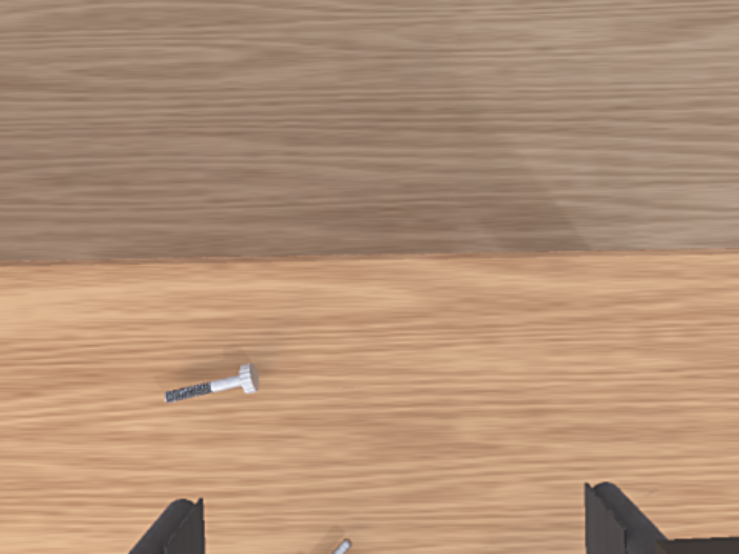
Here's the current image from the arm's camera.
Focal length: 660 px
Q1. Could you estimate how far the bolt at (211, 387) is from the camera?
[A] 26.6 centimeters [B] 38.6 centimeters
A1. A

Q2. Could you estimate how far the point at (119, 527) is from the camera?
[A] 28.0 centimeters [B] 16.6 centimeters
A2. A

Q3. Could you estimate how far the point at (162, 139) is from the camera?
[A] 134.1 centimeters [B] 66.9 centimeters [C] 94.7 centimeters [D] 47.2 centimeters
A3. C

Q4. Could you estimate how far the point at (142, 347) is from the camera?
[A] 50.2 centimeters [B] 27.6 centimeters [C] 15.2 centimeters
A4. B

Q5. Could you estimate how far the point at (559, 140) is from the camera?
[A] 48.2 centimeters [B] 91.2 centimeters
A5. B

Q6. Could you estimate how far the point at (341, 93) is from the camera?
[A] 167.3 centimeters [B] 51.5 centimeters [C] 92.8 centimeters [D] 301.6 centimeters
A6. C

